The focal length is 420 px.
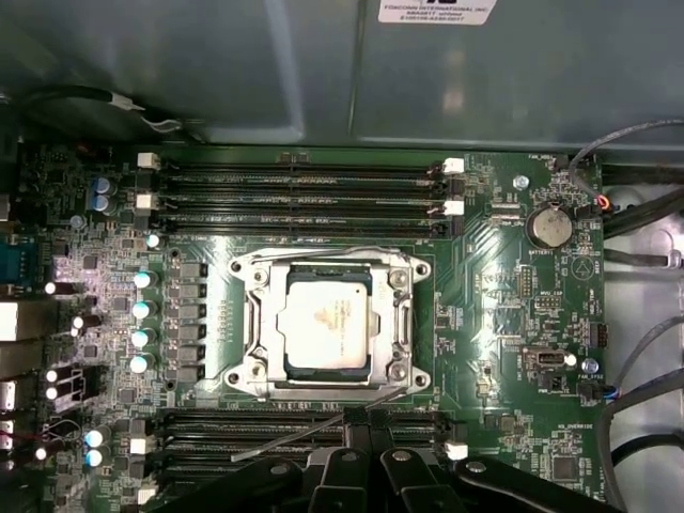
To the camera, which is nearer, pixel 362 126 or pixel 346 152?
pixel 362 126

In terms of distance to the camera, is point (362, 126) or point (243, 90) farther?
point (362, 126)

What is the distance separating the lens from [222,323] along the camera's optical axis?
21.3cm

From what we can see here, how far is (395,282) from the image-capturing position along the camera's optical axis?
0.21 metres

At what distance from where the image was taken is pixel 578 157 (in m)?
0.20

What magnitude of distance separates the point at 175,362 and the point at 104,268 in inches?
2.38

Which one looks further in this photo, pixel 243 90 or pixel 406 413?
pixel 406 413

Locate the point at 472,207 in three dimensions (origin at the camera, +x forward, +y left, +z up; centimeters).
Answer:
(21.9, -6.8, 2.8)

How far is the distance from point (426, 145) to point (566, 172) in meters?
0.08

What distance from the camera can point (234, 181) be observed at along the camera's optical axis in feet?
0.71

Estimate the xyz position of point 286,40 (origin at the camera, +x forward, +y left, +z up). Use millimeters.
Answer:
(129, 17, 68)

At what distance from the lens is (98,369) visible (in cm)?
21.0

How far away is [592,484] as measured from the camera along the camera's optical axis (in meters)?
0.21

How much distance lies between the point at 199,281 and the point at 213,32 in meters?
0.12

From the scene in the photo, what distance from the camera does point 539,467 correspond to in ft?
0.70

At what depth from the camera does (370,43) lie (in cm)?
12.9

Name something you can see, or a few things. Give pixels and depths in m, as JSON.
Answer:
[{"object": "cpu cover", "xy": [397, 327], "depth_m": 0.208}]

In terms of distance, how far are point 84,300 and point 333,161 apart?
0.472 ft
